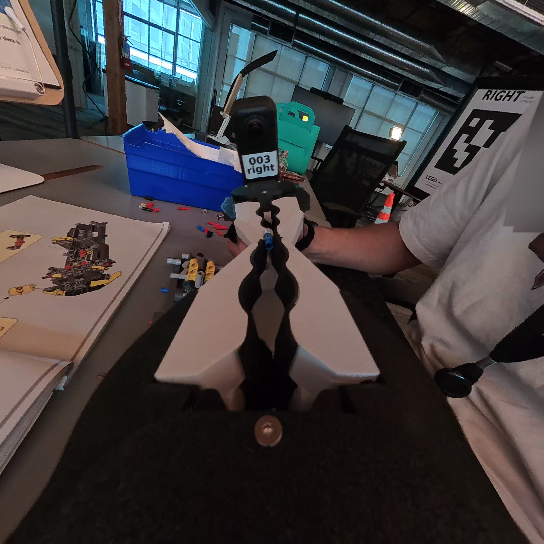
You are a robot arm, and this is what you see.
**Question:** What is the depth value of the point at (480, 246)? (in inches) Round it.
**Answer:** It's roughly 11 inches from the lens.

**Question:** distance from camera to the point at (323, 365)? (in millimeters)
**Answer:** About 67 millimeters.

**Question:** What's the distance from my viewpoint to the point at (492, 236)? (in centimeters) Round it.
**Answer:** 28 centimeters or so.

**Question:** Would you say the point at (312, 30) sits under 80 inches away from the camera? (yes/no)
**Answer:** No.

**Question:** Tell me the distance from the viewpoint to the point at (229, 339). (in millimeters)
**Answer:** Its depth is about 75 millimeters.

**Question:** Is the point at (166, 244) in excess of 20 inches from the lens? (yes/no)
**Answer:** No.

